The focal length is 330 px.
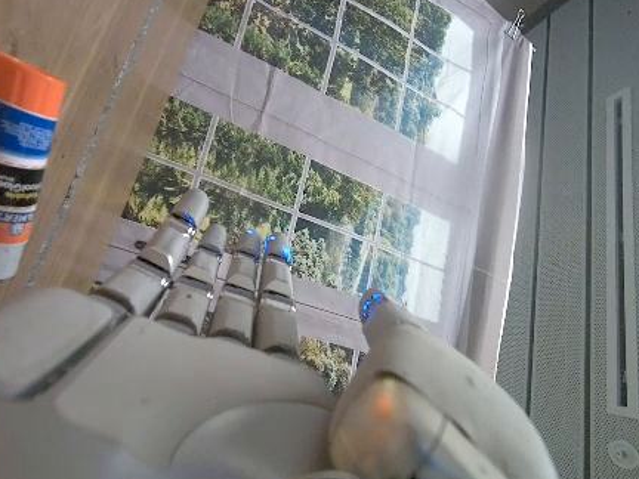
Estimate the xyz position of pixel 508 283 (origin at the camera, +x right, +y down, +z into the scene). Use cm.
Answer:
(46.6, 10.4, 86.1)

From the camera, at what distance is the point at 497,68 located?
39.14 inches

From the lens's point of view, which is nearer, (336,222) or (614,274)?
(336,222)

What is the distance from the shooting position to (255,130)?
0.654 m

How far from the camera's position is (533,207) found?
5.128ft

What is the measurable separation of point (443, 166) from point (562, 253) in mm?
882

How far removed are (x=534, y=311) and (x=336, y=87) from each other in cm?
121.0

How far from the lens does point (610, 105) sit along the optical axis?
1.445 meters

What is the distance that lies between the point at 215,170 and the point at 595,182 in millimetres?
1485

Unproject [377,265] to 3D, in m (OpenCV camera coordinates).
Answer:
(0.124, 0.054, 0.730)

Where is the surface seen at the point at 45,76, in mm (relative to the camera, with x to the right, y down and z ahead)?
(-122, -67, 142)

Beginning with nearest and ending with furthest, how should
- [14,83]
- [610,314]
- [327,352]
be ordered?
[14,83]
[327,352]
[610,314]

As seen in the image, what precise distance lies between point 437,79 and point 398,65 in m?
0.118

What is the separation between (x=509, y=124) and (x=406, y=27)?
1.224 feet

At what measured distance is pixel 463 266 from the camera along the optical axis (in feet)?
2.736

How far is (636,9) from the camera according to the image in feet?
4.876

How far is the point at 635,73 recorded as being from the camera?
4.615ft

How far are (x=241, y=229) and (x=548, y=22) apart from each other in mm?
2058

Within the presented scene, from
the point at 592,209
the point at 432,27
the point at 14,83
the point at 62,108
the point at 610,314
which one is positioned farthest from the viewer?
the point at 592,209

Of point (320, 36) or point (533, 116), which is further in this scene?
point (533, 116)

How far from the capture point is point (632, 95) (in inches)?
54.62

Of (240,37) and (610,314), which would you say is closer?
(240,37)

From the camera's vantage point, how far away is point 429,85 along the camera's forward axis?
2.873ft
